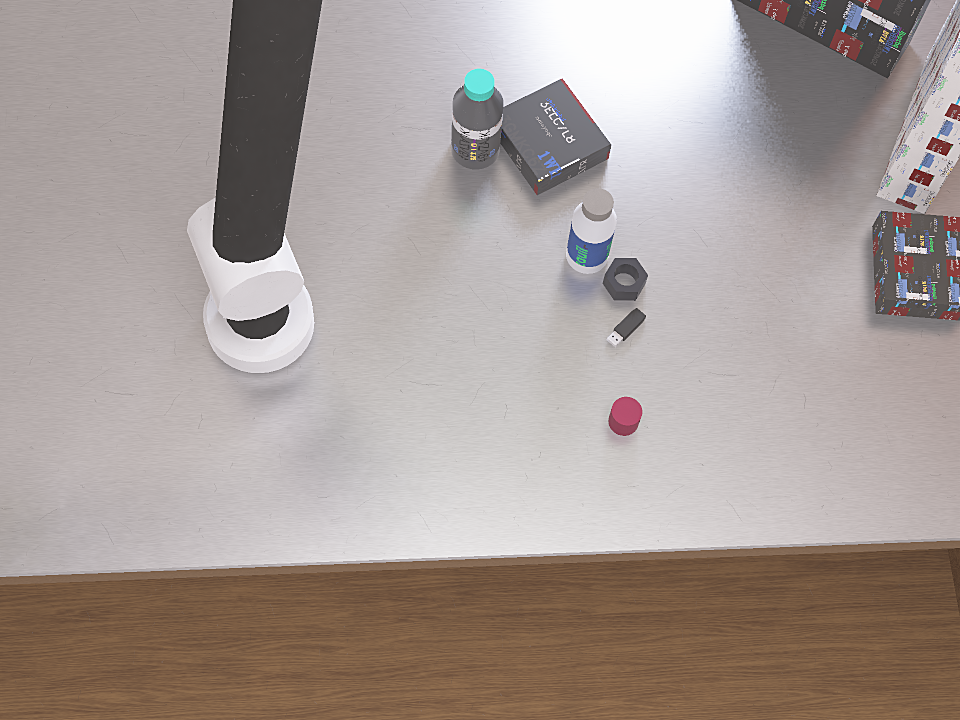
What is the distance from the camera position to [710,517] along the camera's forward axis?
4.777 ft

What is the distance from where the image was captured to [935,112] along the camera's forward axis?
1.456 m

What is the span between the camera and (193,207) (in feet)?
5.166

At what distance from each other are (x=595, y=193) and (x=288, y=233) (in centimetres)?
32.6

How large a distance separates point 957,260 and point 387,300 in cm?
58.1

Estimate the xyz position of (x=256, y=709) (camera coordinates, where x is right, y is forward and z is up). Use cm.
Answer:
(-33.6, 228.0, -52.6)

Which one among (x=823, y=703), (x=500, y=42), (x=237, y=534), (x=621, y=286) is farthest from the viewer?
(x=823, y=703)

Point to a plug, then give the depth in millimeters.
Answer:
[626, 327], 1526 millimeters

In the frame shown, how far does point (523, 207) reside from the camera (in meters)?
1.589

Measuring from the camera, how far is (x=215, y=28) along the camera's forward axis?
5.471 ft

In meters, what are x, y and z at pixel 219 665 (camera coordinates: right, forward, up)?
(-0.396, 2.306, -0.465)

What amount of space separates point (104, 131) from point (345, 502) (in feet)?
1.613

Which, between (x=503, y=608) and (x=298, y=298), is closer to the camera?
(x=298, y=298)

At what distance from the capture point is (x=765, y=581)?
2.391m

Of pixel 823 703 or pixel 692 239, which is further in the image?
pixel 823 703

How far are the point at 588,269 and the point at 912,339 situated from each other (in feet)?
1.105

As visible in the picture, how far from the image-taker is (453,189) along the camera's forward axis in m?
1.595

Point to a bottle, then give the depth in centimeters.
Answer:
(477, 121), 152.5 centimeters

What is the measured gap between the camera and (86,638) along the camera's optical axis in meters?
2.315
